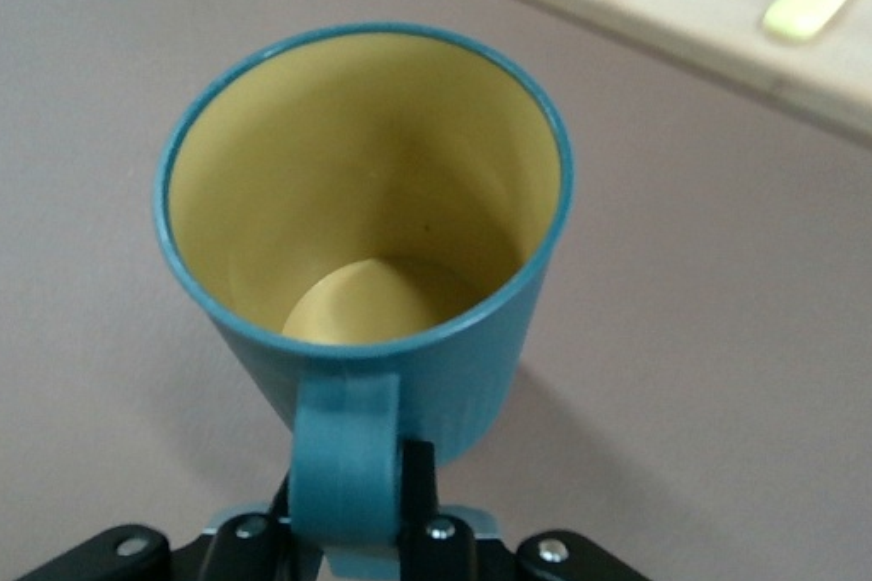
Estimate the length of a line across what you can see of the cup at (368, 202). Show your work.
Real size ~ 10.3 cm
Opposite edges: (292, 38), (479, 437)
Size in the image = sqrt((479 - 292)**2 + (437 - 38)**2) = 441 px
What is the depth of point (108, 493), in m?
0.22
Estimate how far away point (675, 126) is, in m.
0.28
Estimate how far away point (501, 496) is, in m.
0.20
